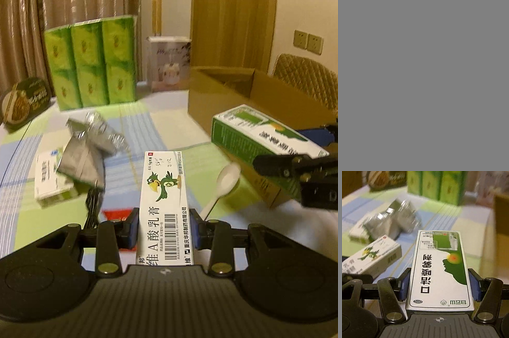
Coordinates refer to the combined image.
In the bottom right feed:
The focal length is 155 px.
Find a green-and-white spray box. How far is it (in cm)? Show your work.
Position in the image: (440, 267)
Opposite edges: (411, 270), (468, 271)
Span in pixels = √((468 − 411)² + (271 − 270)²) = 57 px
True span ≈ 4.8 cm
Distance from the camera = focal length × true span / span in pixels = 155 × 4.8 / 57 = 13.1 cm
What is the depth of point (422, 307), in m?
0.10
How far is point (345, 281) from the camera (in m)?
0.14
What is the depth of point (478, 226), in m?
0.50
